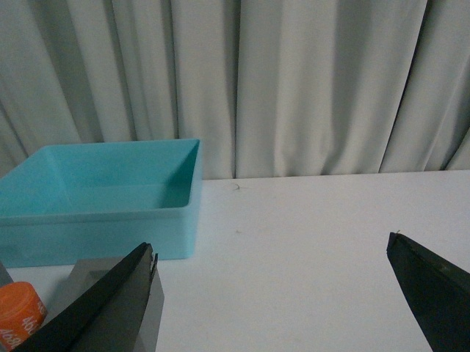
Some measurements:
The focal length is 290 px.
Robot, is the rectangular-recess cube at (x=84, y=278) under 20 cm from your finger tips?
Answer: no
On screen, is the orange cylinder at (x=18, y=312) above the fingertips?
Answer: no
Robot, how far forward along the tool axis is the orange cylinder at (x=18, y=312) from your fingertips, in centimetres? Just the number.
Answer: 10.4
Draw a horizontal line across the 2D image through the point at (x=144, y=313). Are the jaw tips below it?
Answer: no
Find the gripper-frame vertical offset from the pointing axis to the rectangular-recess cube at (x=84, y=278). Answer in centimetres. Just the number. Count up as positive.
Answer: -18.1
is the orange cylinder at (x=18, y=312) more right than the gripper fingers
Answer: no
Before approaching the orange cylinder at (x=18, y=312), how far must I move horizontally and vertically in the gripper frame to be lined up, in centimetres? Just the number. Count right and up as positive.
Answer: (-22.0, -18.5)
